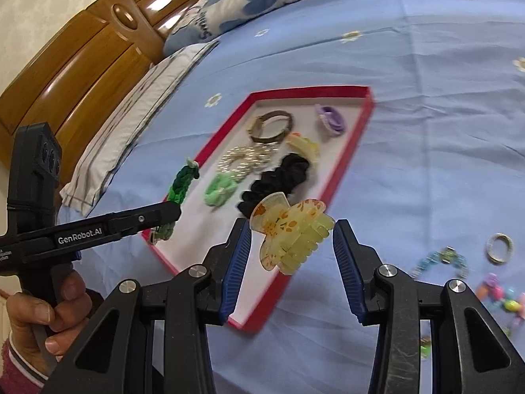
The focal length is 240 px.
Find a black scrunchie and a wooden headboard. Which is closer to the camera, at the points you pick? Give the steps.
Black scrunchie: at (290, 173), depth ≈ 22.9 cm
Wooden headboard: at (99, 42), depth ≈ 74.7 cm
Compare the depths: 22.9 < 74.7
Closer: black scrunchie
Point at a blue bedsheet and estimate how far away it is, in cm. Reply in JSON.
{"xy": [459, 157], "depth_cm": 19.1}
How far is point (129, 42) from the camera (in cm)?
87.3
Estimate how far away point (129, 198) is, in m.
0.404
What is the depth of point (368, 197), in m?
0.212
